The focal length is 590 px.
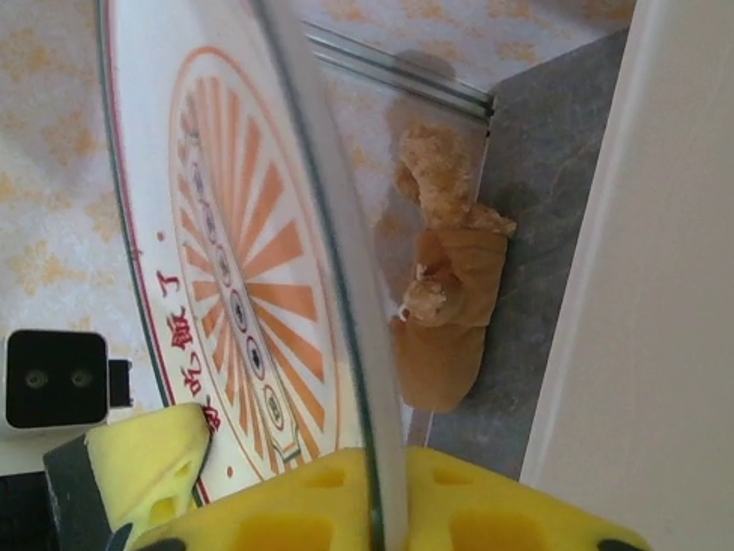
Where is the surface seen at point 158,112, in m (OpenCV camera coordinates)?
(-0.055, -0.043, 0.156)

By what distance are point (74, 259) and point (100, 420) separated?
438 millimetres

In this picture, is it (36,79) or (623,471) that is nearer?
(623,471)

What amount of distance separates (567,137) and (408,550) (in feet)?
1.907

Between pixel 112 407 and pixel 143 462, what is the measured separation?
9.1 cm

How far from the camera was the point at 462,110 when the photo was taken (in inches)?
30.80

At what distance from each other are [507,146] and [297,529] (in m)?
0.664

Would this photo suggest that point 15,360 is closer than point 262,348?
No

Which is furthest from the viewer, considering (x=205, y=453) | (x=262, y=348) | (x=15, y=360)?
(x=15, y=360)

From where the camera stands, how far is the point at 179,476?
0.189 meters

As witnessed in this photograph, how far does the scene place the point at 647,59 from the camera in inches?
11.82

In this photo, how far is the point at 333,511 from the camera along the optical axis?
72 millimetres

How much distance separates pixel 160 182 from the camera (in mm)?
174

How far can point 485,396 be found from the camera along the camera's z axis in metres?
0.629

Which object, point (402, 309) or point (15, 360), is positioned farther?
point (402, 309)

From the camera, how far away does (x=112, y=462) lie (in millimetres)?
190

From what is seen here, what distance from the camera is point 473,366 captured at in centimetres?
62.4

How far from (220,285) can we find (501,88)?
0.651 meters

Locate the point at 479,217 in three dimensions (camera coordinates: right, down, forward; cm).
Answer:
(11.8, -6.1, 61.4)

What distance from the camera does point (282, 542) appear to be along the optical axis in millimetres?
73

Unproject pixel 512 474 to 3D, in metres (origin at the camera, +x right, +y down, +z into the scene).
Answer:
(0.139, 0.190, 0.561)

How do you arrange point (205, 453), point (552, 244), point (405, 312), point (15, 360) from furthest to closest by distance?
point (405, 312), point (552, 244), point (15, 360), point (205, 453)

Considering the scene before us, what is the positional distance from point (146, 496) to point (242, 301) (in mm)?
78
